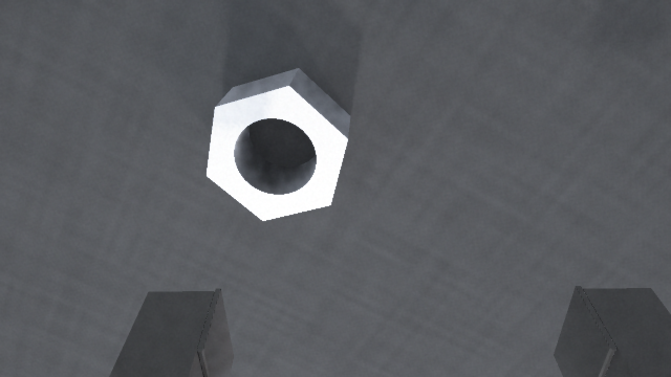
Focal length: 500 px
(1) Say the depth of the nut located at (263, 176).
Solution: Around 0.133 m.
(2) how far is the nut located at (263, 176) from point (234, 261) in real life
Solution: My estimate is 0.038 m.
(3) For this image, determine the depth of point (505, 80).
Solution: 0.127 m, roughly.
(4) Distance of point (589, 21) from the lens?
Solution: 0.119 m from the camera.
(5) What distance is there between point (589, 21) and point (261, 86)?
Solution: It's about 0.080 m.
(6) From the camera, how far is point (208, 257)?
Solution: Somewhere near 0.158 m.
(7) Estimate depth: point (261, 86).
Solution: Close to 0.122 m.
